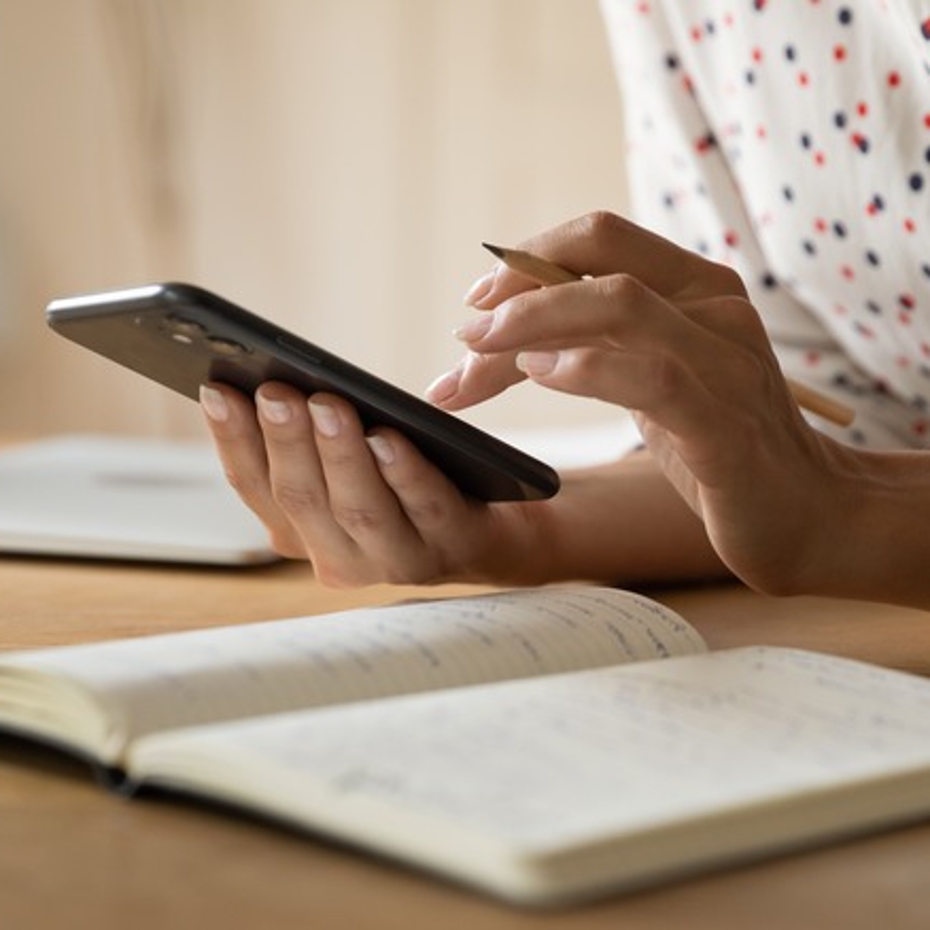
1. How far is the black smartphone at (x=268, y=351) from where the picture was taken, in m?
0.871m
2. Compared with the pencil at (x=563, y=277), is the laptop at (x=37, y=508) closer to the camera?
no
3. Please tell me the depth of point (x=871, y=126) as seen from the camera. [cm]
108.1cm
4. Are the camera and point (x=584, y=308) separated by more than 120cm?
no
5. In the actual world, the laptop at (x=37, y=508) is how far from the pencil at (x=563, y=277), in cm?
33.1cm
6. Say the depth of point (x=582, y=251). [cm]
88.4cm
